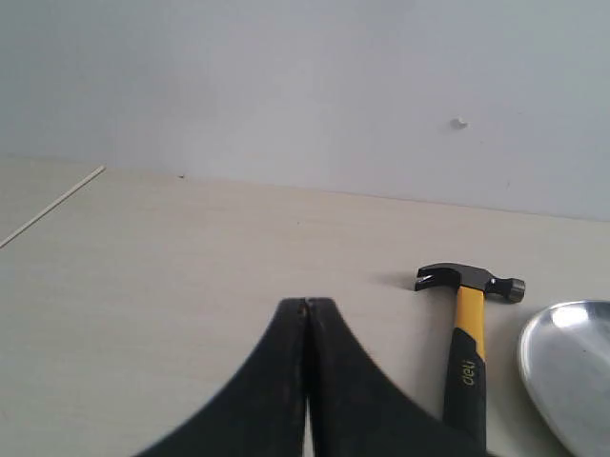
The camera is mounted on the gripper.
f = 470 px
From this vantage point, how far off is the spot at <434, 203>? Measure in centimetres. 70.5 cm
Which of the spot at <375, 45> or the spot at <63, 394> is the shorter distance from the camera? the spot at <63, 394>
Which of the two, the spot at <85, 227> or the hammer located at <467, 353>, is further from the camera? the spot at <85, 227>
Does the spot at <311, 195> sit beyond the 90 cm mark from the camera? nope
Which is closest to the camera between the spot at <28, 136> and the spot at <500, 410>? the spot at <500, 410>
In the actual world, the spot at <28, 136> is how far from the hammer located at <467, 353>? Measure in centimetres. 69.2 cm
